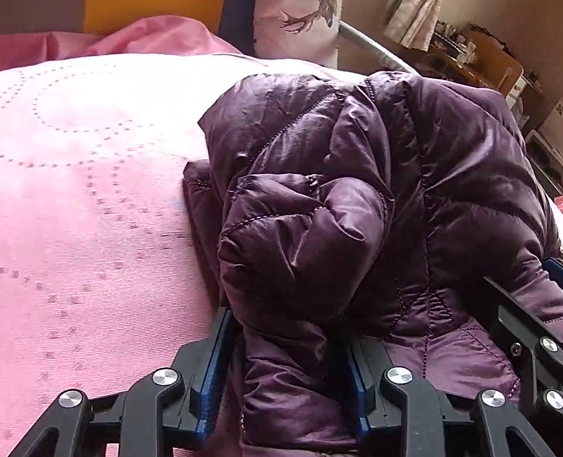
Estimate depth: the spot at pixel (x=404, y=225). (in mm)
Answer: 125 mm.
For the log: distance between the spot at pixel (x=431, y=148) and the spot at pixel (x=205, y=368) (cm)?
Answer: 11.9 cm.
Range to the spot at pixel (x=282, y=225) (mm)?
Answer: 98 mm.
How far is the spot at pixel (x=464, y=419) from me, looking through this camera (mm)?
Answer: 62 mm.
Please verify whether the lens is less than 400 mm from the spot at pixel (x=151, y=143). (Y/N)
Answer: Y.
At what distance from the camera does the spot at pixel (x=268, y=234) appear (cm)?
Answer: 9.6 cm.
